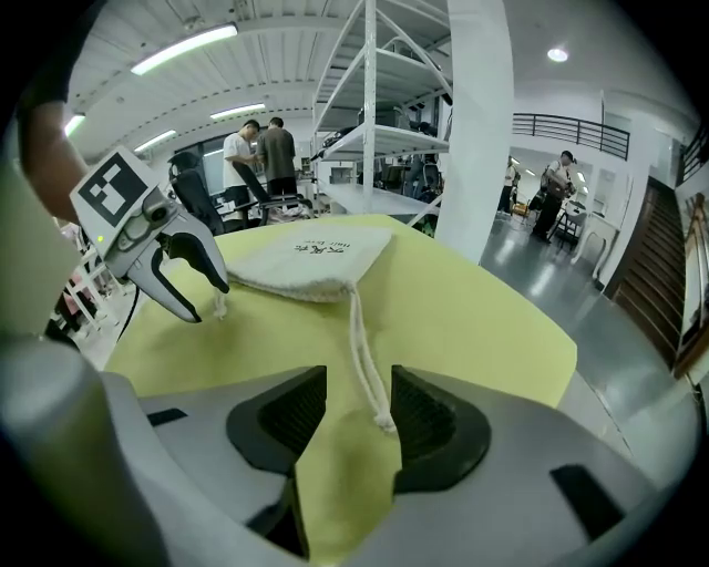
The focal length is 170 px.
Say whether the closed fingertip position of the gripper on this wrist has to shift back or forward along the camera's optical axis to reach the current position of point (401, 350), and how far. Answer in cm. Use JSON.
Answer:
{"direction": "forward", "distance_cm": 4.2}

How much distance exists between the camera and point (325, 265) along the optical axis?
0.263 metres

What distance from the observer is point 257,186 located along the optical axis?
105.3 centimetres

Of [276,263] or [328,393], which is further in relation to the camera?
[276,263]

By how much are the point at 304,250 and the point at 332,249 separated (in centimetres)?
5.6

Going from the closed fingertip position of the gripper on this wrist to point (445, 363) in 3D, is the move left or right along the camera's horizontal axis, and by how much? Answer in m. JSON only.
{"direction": "right", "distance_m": 0.089}

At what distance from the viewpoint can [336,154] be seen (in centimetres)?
129.5

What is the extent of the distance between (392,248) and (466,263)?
146mm

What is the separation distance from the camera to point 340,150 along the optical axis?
3.480 feet

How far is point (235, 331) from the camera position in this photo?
163 millimetres

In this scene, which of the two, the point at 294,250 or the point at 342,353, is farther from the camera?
the point at 294,250

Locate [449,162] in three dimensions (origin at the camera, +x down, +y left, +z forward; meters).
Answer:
(-0.648, -0.489, 0.695)

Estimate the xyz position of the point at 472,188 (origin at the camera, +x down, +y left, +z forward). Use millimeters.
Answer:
(-483, -580, 669)

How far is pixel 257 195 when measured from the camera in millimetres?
1006

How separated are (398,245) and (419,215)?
700mm

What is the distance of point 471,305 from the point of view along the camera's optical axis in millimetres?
193

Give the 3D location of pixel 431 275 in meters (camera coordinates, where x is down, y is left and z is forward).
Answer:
(-0.017, -0.119, 0.250)

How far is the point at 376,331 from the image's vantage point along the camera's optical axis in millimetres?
168

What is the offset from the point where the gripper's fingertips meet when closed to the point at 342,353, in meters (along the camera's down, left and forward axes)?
(0.009, 0.005, 0.040)

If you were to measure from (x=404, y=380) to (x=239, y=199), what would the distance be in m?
2.580

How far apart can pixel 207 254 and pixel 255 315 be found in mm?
95

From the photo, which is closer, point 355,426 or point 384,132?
point 355,426

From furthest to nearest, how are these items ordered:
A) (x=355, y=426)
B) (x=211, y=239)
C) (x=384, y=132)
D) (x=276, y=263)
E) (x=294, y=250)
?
1. (x=384, y=132)
2. (x=294, y=250)
3. (x=276, y=263)
4. (x=211, y=239)
5. (x=355, y=426)

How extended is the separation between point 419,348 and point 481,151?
3.181 ft

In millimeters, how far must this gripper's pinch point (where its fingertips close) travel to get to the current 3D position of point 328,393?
36

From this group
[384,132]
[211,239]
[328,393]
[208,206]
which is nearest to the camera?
[328,393]

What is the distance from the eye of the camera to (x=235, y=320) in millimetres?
175
